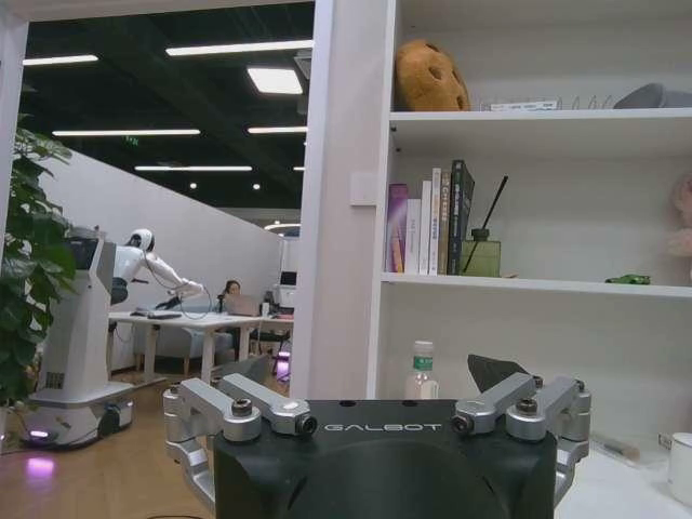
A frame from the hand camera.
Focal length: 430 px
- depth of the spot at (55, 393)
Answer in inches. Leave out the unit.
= 97.3
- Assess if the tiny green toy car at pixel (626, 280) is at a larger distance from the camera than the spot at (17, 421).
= no
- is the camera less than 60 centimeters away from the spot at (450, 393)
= no
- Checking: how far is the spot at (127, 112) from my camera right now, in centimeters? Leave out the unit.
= 637.2
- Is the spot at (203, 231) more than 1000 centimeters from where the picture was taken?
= no
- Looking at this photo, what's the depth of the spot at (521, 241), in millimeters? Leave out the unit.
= 1051
